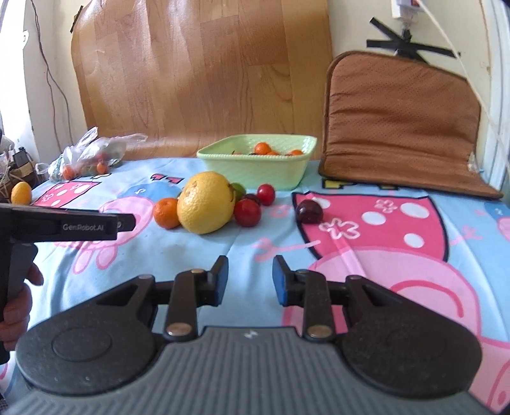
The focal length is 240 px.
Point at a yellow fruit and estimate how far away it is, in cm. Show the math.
Position in the image: (206, 202)
Edges: (199, 234), (212, 171)
Size in the image = sqrt((212 - 199)^2 + (234 - 171)^2) = 64 px
Physical size ≈ 6.5 cm
Distance = focal length * physical size / size in the image = 240 * 6.5 / 64 = 24.4 cm
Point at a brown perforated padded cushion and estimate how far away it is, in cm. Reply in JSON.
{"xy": [401, 121], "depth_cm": 39.1}
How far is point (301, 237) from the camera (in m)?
0.234
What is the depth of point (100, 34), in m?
0.461
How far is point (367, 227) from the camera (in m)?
0.234
